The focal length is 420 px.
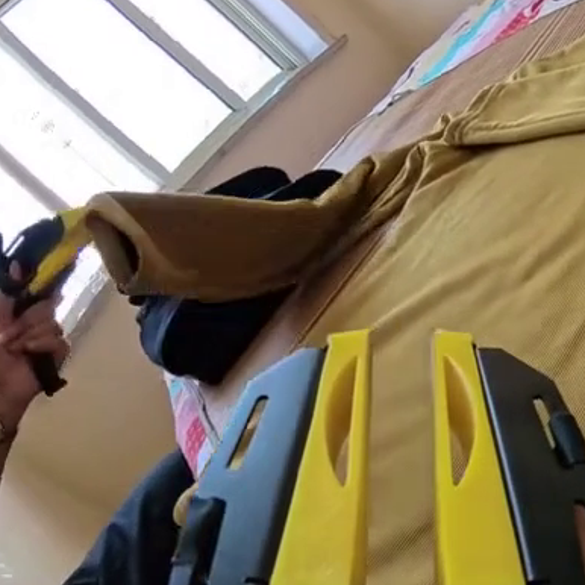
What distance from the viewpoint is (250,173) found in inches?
29.08

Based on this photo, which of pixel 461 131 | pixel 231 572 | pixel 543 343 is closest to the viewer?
pixel 231 572

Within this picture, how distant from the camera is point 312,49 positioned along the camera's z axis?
1662 mm

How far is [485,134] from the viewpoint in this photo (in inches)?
13.78

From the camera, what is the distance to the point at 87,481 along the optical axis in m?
1.358

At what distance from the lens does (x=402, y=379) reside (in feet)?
0.813

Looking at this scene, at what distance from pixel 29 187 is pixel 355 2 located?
4.801ft

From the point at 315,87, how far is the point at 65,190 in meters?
1.014

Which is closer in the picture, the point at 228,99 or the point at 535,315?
the point at 535,315

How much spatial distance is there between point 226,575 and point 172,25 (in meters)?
2.026

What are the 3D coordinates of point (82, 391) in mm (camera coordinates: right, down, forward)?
(-735, 314, 1381)

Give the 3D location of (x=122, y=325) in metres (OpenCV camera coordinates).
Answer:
(-0.587, 0.098, 1.425)

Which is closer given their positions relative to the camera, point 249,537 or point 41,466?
point 249,537

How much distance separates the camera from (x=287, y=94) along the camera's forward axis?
1.587m

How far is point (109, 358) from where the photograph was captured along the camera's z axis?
1410 millimetres

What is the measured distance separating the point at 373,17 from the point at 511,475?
6.511 ft

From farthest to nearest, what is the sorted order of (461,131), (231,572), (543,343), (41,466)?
(41,466)
(461,131)
(543,343)
(231,572)

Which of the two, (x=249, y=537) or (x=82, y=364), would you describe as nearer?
(x=249, y=537)

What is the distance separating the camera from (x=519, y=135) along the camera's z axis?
1.030 feet

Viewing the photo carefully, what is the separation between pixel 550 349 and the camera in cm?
16.7

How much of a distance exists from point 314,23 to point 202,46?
47.0cm

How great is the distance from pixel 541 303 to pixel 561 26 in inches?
21.92

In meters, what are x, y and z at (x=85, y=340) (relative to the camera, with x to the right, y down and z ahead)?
(-0.710, 0.142, 1.387)
